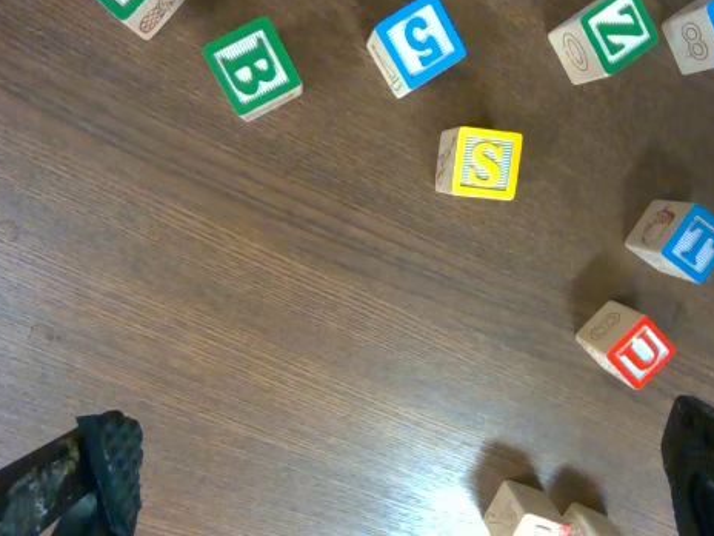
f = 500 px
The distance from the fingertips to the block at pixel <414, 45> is 169 millimeters.
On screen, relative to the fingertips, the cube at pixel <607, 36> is higher.
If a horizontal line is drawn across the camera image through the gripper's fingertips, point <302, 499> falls below it.
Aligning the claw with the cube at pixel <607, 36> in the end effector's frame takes 99 millimeters to the right and 64 millimeters up.
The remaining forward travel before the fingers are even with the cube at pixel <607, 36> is 173 millimeters.
